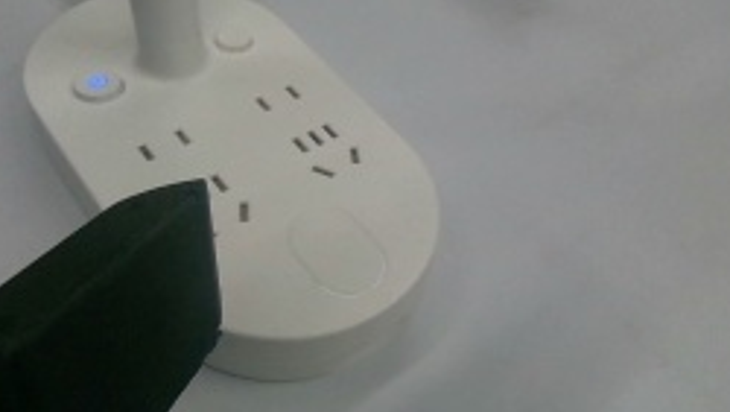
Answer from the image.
<question>Checking: how far is the small blue-lit button at (x=97, y=83) from my camera right now?
(A) 49.8 cm (B) 221.3 cm (C) 23.6 cm (D) 104.9 cm</question>
<answer>C</answer>
<question>Is the surface at (x=675, y=182) nearer than 10 cm to the camera or not?
(A) Yes (B) No</question>
<answer>B</answer>
<question>Give the 3D distance separating the small blue-lit button at (x=97, y=83) and the surface at (x=629, y=340).
(A) 10.1 cm (B) 96.4 cm (C) 45.4 cm (D) 21.4 cm</question>
<answer>D</answer>
<question>Of the surface at (x=451, y=179) and the surface at (x=343, y=334), is the latter farther from the camera?
(A) Yes (B) No</question>
<answer>B</answer>
<question>If you measured from the camera, would the surface at (x=708, y=36) or the surface at (x=629, y=340) be closer?
(A) the surface at (x=708, y=36) (B) the surface at (x=629, y=340)</question>
<answer>B</answer>
